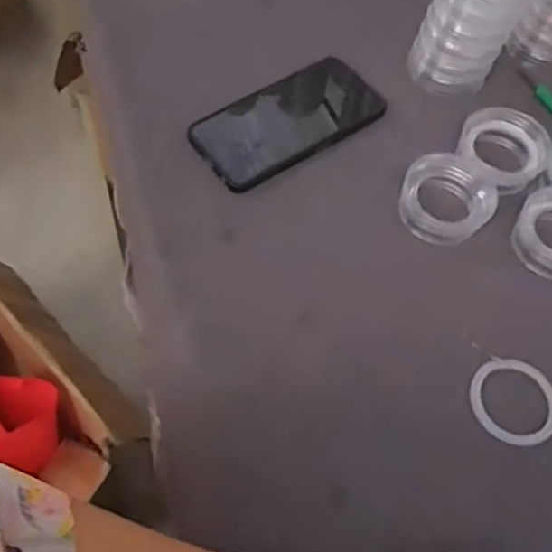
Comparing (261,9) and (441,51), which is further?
(261,9)

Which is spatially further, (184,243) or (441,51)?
(441,51)

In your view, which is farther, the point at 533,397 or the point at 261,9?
the point at 261,9

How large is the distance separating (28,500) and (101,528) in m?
0.043

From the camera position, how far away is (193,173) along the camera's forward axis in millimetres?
565

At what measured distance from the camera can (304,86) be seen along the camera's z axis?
615mm

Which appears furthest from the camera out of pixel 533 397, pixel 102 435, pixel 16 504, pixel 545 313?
pixel 102 435

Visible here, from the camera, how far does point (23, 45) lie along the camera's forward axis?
147.8cm

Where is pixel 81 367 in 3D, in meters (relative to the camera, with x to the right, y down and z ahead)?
(-0.273, 0.127, 0.977)

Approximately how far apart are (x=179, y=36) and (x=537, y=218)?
1.140 ft

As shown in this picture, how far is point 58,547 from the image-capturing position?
1.203 ft

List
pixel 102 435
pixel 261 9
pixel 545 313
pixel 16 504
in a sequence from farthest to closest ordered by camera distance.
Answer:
pixel 102 435, pixel 261 9, pixel 545 313, pixel 16 504

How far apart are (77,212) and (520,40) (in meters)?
0.977

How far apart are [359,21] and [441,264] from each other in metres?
0.283

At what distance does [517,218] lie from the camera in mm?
584

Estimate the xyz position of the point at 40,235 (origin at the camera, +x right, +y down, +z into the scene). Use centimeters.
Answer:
(-48.8, -8.4, 140.9)

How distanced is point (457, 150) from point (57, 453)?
63.7 centimetres

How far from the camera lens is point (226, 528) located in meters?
0.462

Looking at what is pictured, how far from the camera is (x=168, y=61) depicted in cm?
61.8

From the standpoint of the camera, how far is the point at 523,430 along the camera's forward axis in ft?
1.686

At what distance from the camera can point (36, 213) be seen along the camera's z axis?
1.420 m

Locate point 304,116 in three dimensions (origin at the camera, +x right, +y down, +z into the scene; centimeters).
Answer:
(2.3, -13.8, 60.3)

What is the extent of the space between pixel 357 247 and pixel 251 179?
0.102 meters
